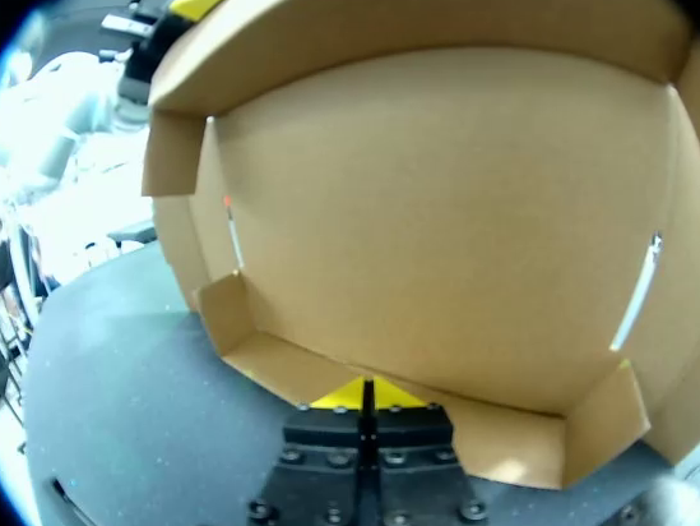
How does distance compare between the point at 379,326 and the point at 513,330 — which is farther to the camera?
the point at 379,326

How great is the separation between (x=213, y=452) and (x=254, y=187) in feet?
0.428

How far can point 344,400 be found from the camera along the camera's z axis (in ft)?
0.287

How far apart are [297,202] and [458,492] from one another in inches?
4.85

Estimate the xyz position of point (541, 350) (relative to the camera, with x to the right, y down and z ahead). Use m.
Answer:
(0.073, 0.033, 0.079)

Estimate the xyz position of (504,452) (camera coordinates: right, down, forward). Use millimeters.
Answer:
(60, 74, 72)

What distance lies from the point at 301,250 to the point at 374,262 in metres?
0.039

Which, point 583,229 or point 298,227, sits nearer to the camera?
point 583,229

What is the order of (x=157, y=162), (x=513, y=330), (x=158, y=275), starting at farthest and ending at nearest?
(x=158, y=275) → (x=157, y=162) → (x=513, y=330)

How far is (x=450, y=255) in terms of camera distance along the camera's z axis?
0.090m

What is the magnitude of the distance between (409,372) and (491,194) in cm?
8.7

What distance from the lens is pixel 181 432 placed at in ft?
0.290

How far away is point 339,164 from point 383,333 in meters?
0.076

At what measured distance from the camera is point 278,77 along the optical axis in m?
0.093

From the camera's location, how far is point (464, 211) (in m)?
0.082

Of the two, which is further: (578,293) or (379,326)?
(379,326)

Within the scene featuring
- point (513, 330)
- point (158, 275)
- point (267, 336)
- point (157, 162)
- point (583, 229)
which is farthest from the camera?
point (158, 275)

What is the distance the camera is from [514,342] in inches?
3.34

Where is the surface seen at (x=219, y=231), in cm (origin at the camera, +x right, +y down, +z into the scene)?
(-8.9, -2.2, 16.6)

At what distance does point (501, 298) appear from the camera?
83 mm

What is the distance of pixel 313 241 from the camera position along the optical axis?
0.122 meters

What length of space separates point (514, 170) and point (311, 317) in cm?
11.8

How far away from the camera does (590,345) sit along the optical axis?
66mm
